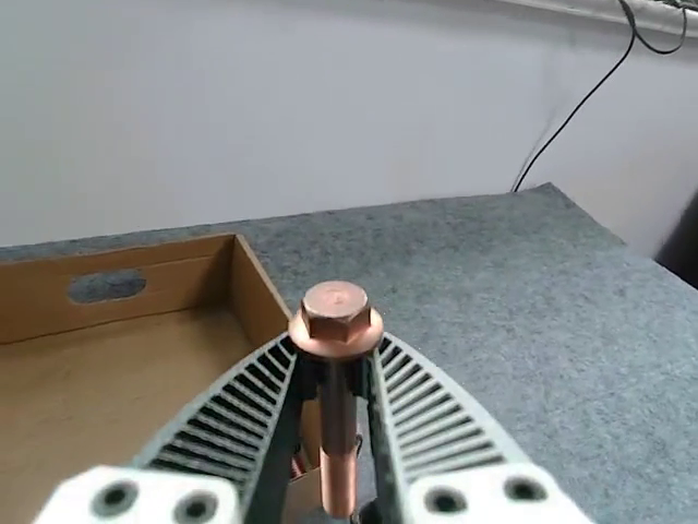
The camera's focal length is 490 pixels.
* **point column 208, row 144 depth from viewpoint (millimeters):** 447
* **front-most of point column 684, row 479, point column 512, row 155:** point column 684, row 479
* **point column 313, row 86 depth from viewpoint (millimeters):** 465
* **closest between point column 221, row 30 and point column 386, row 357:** point column 386, row 357
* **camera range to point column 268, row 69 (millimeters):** 434
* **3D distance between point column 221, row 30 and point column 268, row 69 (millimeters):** 52
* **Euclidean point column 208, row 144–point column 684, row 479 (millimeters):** 459
